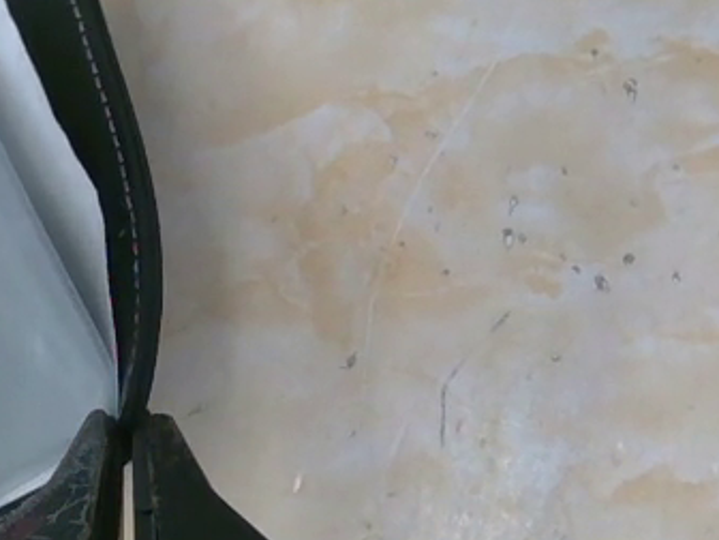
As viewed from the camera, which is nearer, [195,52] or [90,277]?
[90,277]

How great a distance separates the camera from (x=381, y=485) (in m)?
0.195

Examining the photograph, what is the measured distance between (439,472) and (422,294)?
0.121ft

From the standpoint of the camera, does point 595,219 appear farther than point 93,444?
Yes

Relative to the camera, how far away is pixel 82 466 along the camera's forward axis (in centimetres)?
11.0

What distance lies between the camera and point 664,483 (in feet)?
0.664

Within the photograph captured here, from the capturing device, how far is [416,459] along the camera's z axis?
0.197 metres

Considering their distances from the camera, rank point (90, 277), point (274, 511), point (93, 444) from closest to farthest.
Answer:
point (93, 444) → point (90, 277) → point (274, 511)

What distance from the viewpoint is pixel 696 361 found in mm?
207

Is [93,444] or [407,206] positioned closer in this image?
[93,444]

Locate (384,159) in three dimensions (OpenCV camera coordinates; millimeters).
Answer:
(4, -24, 206)

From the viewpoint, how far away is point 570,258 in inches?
8.16

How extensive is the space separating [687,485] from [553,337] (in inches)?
1.55

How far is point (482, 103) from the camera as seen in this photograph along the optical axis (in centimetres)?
21.0

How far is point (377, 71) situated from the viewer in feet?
0.684

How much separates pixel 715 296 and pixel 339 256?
0.254 ft

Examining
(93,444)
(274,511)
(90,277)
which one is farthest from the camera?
(274,511)

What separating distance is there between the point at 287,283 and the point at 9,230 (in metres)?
0.062

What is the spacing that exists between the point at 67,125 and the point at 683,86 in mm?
131

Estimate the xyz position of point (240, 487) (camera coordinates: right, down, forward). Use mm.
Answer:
(-25, 45, 191)

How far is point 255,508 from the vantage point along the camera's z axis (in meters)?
0.191

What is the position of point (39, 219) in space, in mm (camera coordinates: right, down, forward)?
(-58, -9, 160)

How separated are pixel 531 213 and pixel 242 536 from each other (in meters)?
0.130
